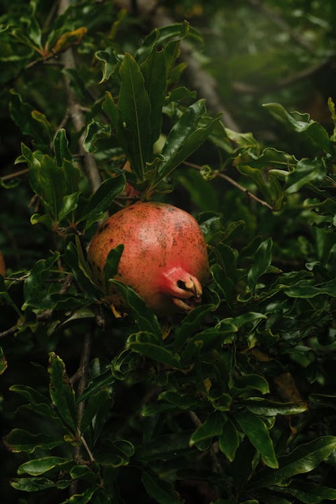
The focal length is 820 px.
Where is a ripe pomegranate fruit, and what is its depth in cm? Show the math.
Position in the image: (154, 257)
Endpoints: (103, 224), (202, 285)
Apparent size = √((202 − 103)² + (285 − 224)²) = 116 px
Actual size ≈ 7.3 cm
Distance = focal length × actual size / apparent size = 820 × 7.3 / 116 = 51.6 cm
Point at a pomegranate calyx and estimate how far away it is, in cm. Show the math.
Position in the image: (182, 287)
Endpoints: (168, 271), (194, 306)
Apparent size = √((194 − 168)² + (306 − 271)²) = 44 px
Actual size ≈ 2.7 cm
Distance = focal length × actual size / apparent size = 820 × 2.7 / 44 = 50.3 cm
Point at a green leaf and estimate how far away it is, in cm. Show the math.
Position in the image: (134, 115)
Endpoints: (129, 54), (142, 179)
Apparent size = √((142 − 129)² + (179 − 54)²) = 126 px
Actual size ≈ 8.1 cm
Distance = focal length × actual size / apparent size = 820 × 8.1 / 126 = 52.7 cm
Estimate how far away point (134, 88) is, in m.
0.518
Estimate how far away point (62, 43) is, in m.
0.661
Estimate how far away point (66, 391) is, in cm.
50.8
